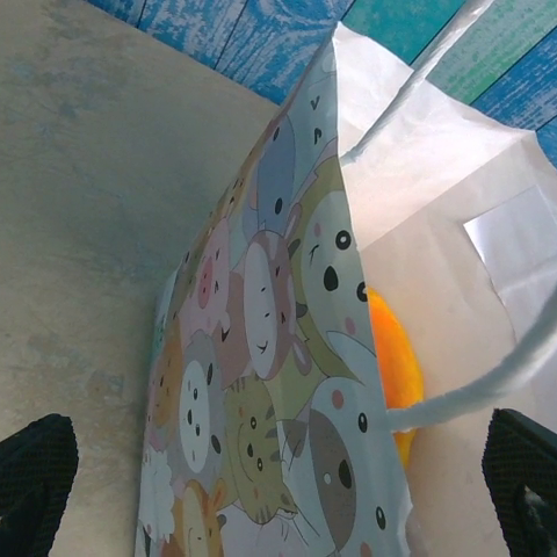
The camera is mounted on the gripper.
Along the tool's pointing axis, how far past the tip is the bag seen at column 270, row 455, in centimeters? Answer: About 3.8 cm.
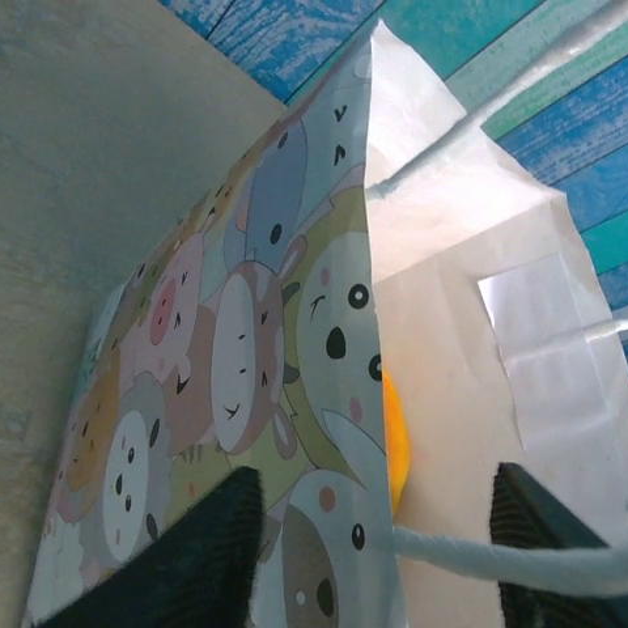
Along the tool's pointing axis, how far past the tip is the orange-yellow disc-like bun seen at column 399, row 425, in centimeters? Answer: About 12.9 cm.
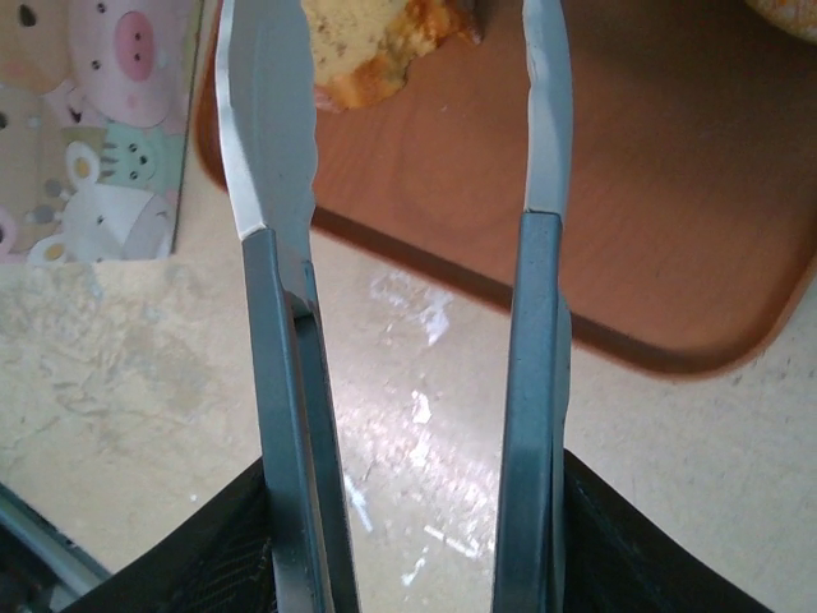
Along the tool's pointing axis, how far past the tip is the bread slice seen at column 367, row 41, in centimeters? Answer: About 15.2 cm.
